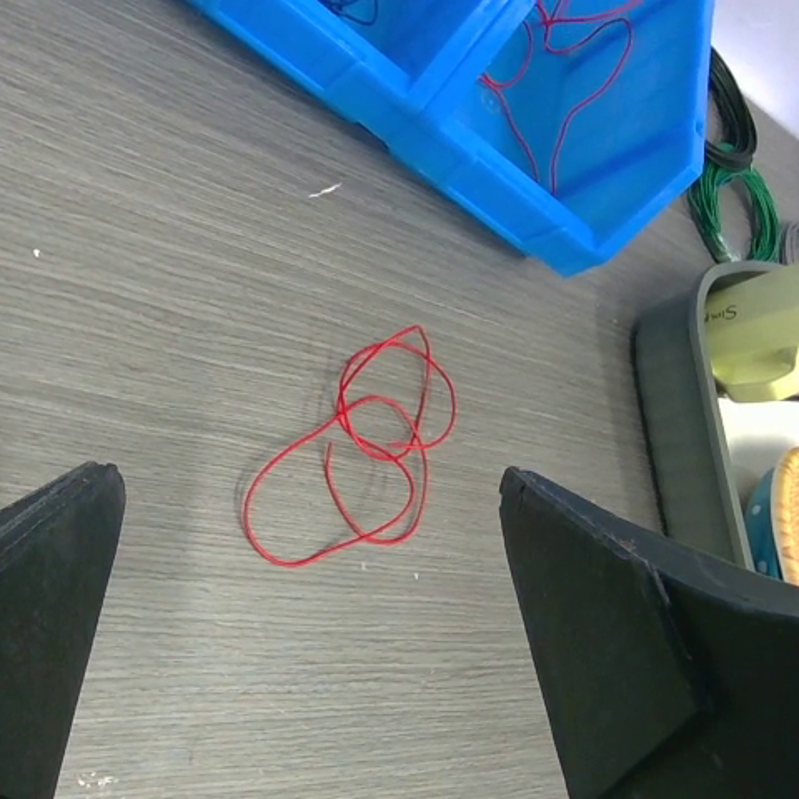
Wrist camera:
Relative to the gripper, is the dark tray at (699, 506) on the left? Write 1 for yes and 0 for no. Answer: 0
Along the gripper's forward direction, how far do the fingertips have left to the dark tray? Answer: 14.1 centimeters
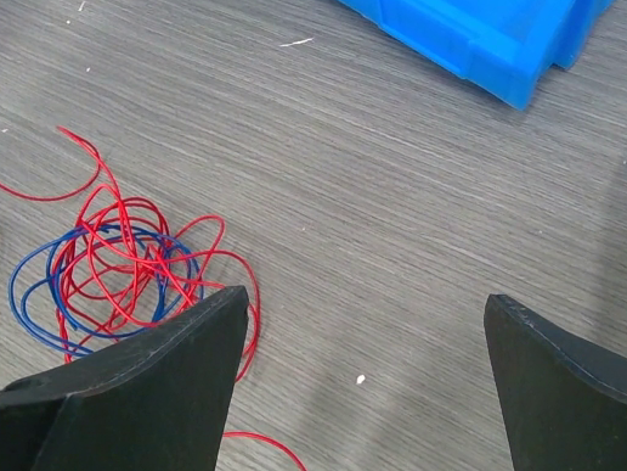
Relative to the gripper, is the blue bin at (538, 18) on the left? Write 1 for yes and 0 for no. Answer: 0
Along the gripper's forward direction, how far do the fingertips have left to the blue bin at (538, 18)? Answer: 15.6 centimeters
